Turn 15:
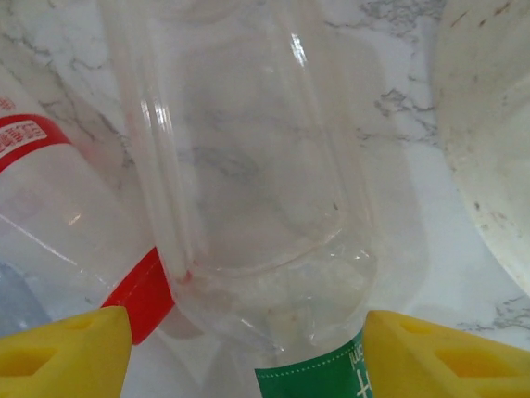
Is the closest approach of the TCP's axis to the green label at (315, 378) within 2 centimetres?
no
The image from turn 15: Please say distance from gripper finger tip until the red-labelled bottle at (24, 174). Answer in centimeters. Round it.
8 centimetres
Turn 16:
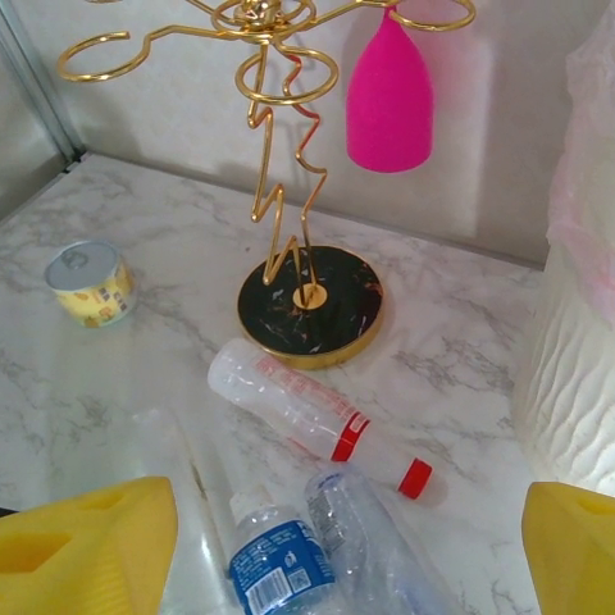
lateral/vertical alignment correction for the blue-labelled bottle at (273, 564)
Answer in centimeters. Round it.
left: 5 centimetres / down: 21 centimetres
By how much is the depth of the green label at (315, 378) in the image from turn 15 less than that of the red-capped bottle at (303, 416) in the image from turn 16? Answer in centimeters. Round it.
29 centimetres
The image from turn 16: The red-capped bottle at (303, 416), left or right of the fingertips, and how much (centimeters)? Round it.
left: 4 centimetres
